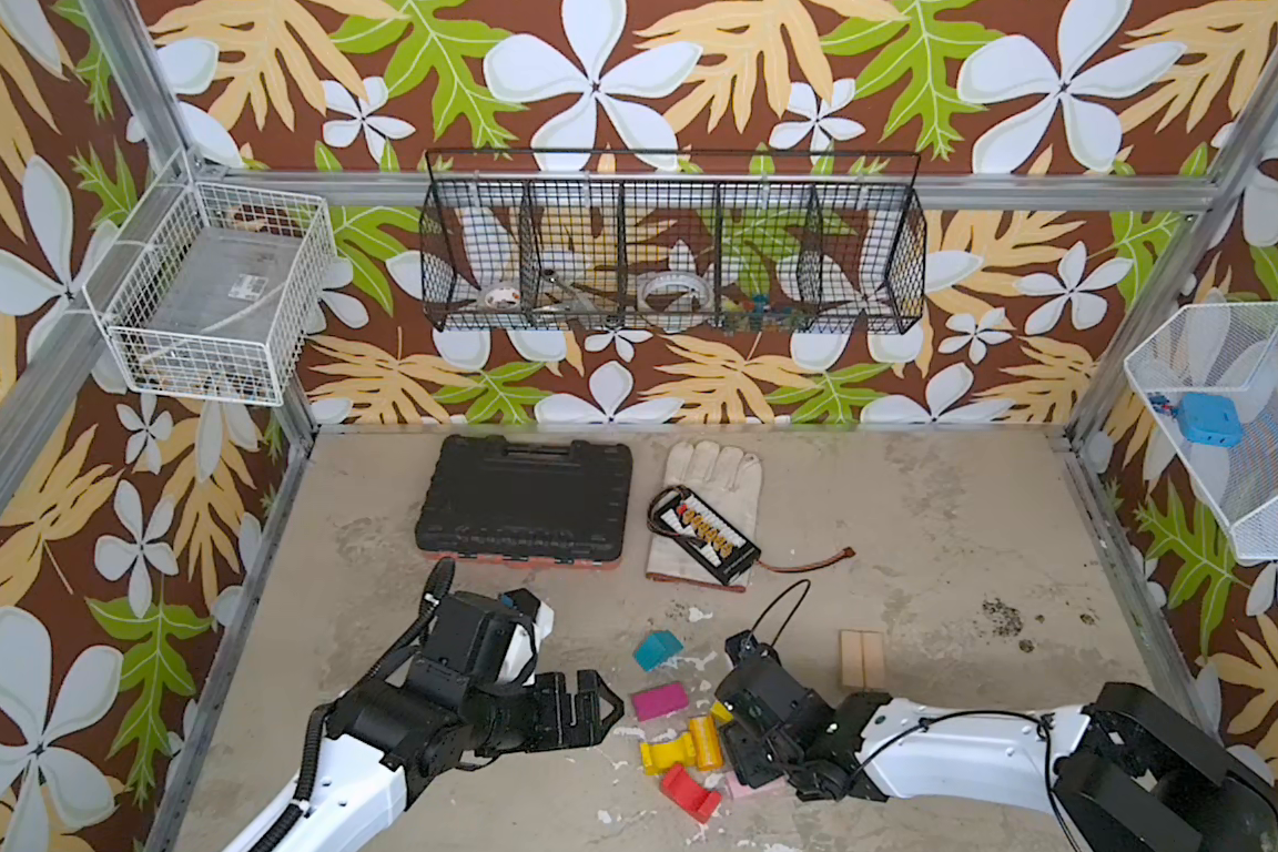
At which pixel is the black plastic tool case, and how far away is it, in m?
(497, 499), 1.091 m
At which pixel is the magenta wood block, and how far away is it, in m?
(669, 698), 0.953 m
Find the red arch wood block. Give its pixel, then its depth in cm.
(677, 783), 87.3 cm
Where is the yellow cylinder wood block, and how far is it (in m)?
(653, 756), 0.890 m
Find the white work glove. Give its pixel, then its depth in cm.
(728, 480), 115.1 cm
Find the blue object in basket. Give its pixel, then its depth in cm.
(1213, 418), 87.4 cm
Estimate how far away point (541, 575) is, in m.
1.061
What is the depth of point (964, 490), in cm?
116.5
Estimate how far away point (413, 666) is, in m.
0.628
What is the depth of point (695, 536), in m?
1.069
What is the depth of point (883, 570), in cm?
106.9
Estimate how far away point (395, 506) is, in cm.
113.7
